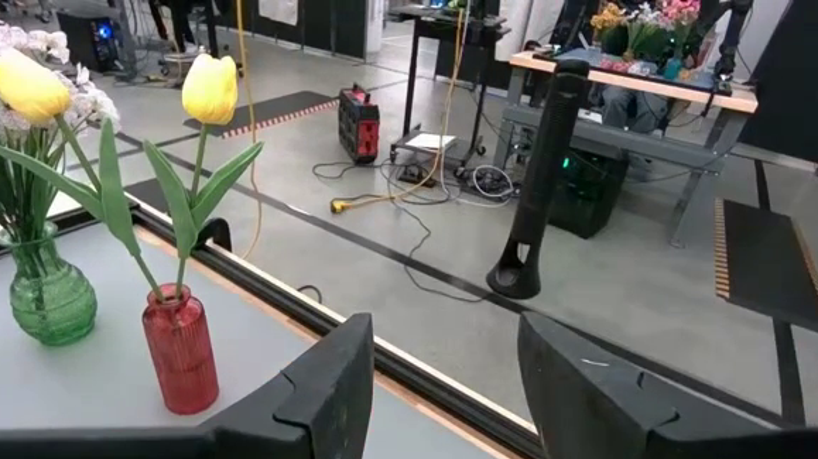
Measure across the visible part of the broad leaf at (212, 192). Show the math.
Real size ≈ 6.9 cm
Opposite edges: (193, 217), (248, 148)
Size in the image = sqrt((248 - 193)^2 + (217 - 148)^2) = 88 px
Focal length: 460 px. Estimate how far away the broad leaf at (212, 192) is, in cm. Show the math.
Depth = focal length * real size / size in the image = 460 * 6.9 / 88 = 36.1 cm
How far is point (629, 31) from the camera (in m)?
2.624
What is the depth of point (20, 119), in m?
0.362
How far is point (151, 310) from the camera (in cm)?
39.8
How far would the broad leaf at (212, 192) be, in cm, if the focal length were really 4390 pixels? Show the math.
Depth = focal length * real size / size in the image = 4390 * 6.9 / 88 = 344.2 cm
